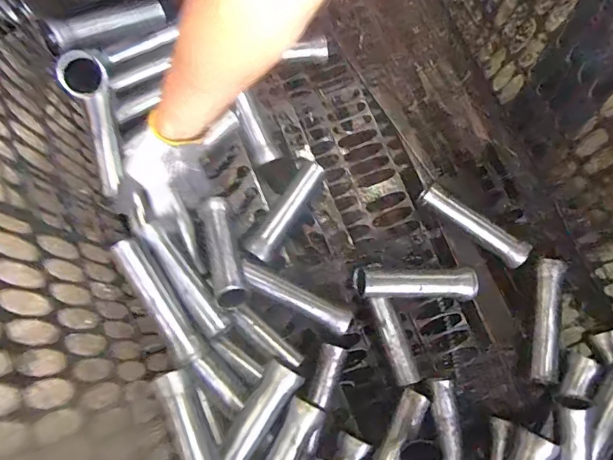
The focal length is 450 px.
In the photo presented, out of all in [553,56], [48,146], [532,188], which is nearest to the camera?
[48,146]

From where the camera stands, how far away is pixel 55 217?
526 millimetres

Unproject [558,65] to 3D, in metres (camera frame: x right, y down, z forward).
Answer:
(0.365, -0.239, 0.650)

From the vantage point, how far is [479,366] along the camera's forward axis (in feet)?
2.38

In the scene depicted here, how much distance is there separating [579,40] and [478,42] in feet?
0.77

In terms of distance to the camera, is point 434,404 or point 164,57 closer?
point 434,404

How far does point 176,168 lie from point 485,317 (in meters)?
0.56

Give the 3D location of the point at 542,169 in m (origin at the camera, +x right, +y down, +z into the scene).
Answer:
(0.402, -0.102, 0.761)

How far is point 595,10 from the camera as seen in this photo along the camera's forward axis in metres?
0.55

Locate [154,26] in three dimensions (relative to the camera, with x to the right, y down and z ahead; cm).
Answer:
(-26.2, -35.1, 77.2)

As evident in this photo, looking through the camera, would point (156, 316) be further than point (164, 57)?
No

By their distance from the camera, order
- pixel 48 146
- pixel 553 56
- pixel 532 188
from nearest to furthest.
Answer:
pixel 48 146 → pixel 553 56 → pixel 532 188

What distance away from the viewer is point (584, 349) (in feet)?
2.35

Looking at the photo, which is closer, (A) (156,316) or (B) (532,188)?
(A) (156,316)

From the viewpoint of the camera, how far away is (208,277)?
2.244 feet

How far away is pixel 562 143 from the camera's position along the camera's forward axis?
0.70 metres

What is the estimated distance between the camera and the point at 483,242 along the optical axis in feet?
2.40

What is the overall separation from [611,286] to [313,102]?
576 millimetres

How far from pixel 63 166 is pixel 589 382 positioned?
2.662 ft

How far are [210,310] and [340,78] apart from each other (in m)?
0.49

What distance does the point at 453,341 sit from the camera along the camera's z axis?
73.9 cm

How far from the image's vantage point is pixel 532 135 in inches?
29.73

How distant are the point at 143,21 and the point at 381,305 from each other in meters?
0.61
